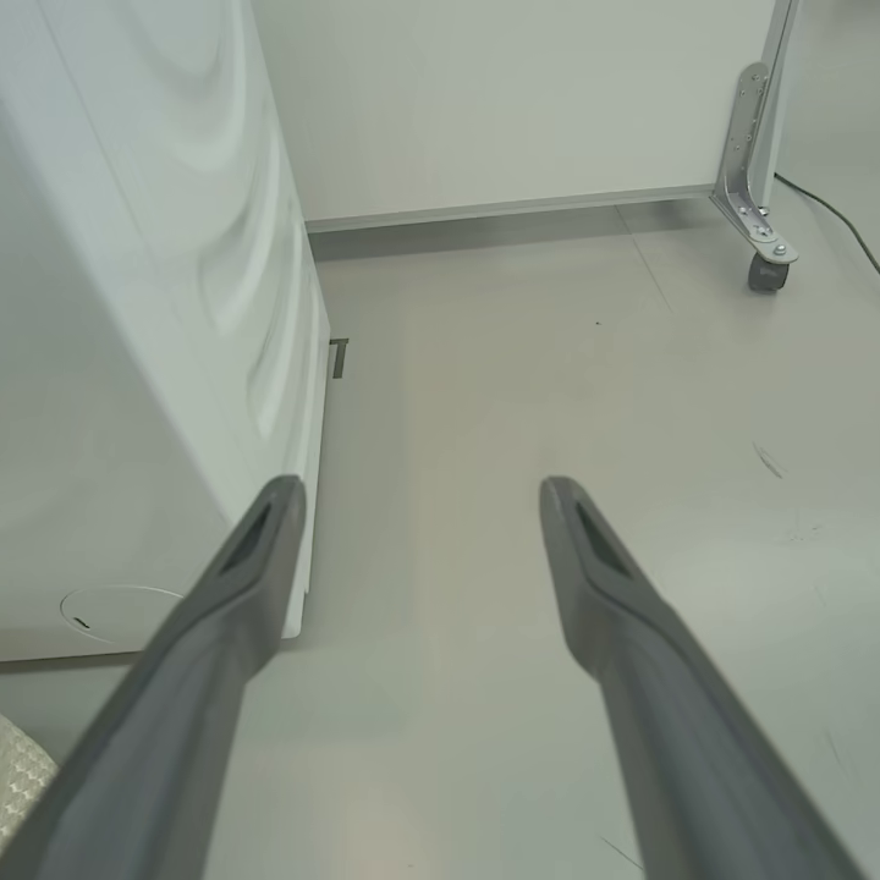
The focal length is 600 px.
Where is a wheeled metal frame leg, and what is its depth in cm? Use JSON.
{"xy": [732, 191], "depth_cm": 88.8}
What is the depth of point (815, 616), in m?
0.529
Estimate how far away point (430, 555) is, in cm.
61.3
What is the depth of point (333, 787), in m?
0.477
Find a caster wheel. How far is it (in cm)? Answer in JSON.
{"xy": [770, 273], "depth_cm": 79.7}
